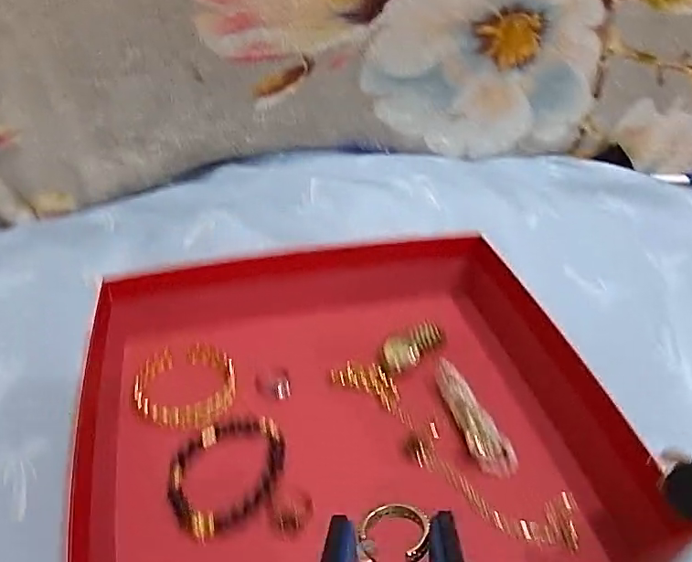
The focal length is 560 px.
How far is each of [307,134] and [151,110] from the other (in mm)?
142

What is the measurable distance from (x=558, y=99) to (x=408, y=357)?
33.8cm

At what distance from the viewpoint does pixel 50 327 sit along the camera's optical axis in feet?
1.116

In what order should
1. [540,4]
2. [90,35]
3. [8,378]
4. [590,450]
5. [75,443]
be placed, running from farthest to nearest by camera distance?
1. [540,4]
2. [90,35]
3. [8,378]
4. [590,450]
5. [75,443]

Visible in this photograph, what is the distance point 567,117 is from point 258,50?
0.988 ft

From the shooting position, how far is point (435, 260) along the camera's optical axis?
364 millimetres

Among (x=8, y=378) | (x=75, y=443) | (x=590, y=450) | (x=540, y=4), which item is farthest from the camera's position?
(x=540, y=4)

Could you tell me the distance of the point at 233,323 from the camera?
0.349 metres

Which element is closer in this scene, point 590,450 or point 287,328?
point 590,450

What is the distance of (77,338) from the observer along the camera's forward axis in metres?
0.334

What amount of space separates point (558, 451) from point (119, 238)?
348 mm

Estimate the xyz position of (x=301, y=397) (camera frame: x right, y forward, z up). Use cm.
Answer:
(-2.5, 30.2, -6.3)

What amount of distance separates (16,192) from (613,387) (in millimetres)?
525

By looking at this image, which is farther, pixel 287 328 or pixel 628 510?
pixel 287 328

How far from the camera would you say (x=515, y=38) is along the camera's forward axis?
1.475ft

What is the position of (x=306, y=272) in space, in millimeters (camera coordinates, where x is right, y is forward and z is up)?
(-24, 346, 5)

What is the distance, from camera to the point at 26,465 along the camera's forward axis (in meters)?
0.256

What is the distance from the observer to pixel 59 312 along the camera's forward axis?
35.1 cm

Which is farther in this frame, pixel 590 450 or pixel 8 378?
pixel 8 378

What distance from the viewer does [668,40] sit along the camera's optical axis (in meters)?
0.447

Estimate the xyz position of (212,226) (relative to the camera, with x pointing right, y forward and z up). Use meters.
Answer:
(-0.103, 0.425, 0.044)

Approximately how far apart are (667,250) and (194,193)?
40.9 cm

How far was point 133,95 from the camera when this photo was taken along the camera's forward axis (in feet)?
1.445
